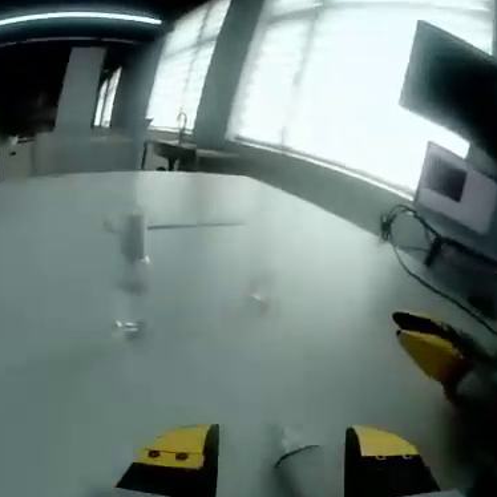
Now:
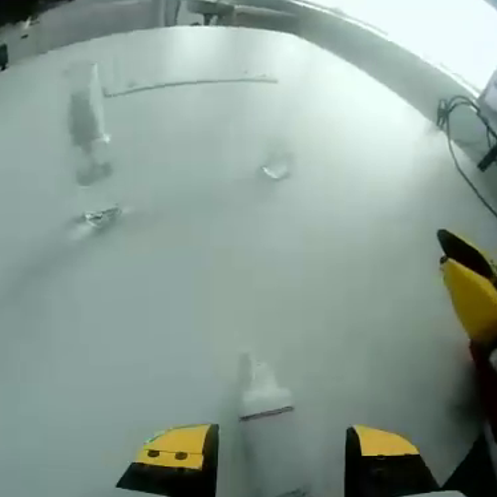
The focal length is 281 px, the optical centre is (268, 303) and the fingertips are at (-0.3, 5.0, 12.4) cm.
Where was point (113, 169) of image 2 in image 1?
[147, 289]
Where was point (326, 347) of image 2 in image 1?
[328, 415]
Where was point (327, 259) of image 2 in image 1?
[314, 354]
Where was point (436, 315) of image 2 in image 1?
[410, 381]
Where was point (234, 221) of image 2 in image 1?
[235, 333]
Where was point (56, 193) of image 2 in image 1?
[80, 300]
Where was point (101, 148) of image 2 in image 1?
[142, 268]
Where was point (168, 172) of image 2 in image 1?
[177, 298]
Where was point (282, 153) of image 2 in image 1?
[262, 281]
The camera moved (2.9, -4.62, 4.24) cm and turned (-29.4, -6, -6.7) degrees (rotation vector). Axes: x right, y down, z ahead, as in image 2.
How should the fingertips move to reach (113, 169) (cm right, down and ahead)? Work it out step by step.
Match in image 1: (147, 289)
Lens distortion: too large to triangulate
Depth by eye ≈ 21.0 cm
Right of the camera ≈ -14.4 cm
Down from the camera ≈ -12.4 cm
From the fingertips = (right, down, depth) − fingertips = (-14.4, -12.4, 21.0) − (-0.3, 5.0, 12.4) = (-14.1, -17.4, 8.6) cm
Would closing now pinch that exact spot? no
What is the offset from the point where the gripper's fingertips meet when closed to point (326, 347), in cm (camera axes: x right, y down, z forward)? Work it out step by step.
Match in image 1: (328, 415)
Lens distortion: too large to triangulate
Depth by eye ≈ 18.5 cm
Right of the camera = (x − centre x) × depth ÷ focal length = (326 − 268) × 18.5 ÷ 281 = 3.8 cm
Down from the camera = (y − centre y) × depth ÷ focal length = (347 − 303) × 18.5 ÷ 281 = 2.9 cm
From the fingertips = (right, down, depth) − fingertips = (3.8, 2.9, 18.5) − (-0.3, 5.0, 12.4) = (4.1, -2.1, 6.1) cm
Would closing now pinch that exact spot? no
